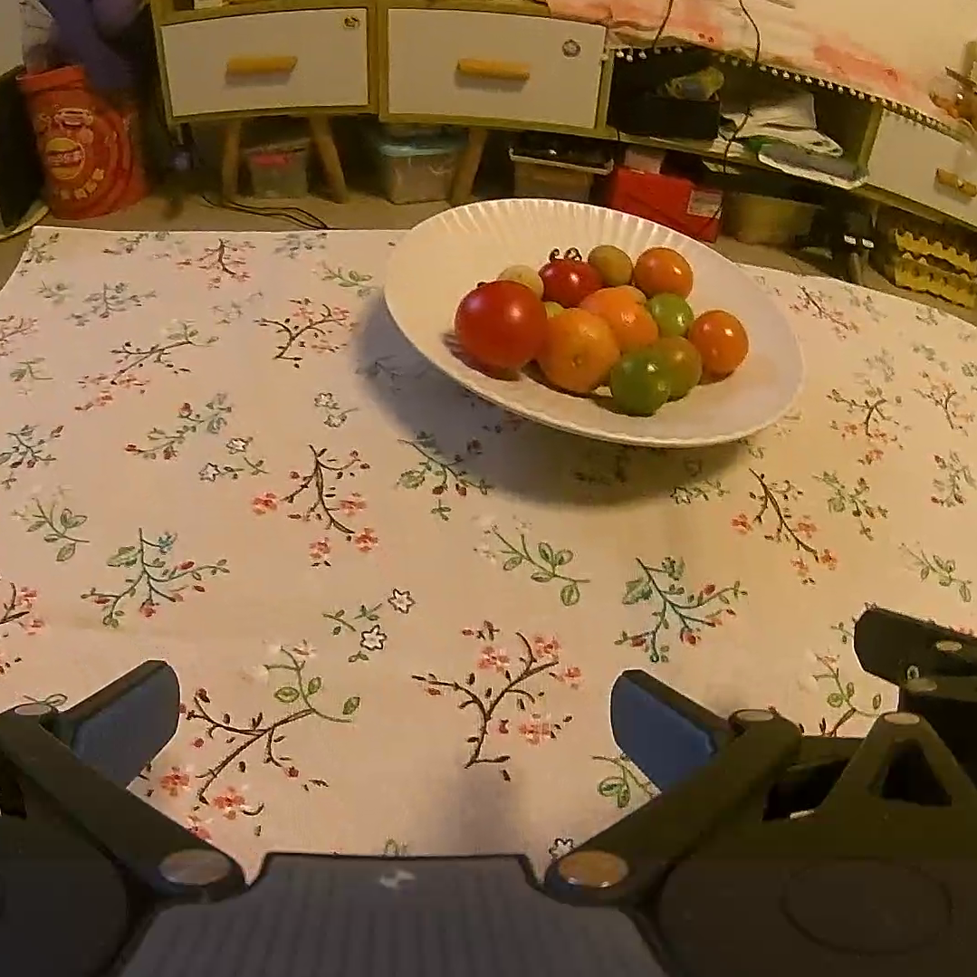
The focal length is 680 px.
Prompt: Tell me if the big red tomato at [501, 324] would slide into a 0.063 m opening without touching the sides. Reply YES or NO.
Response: YES

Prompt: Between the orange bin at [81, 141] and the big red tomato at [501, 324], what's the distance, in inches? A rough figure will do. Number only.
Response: 48

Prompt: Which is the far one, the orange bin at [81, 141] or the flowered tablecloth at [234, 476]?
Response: orange bin

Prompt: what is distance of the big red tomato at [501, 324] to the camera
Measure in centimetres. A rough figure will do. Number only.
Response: 26

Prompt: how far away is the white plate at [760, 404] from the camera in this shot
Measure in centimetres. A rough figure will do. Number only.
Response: 26

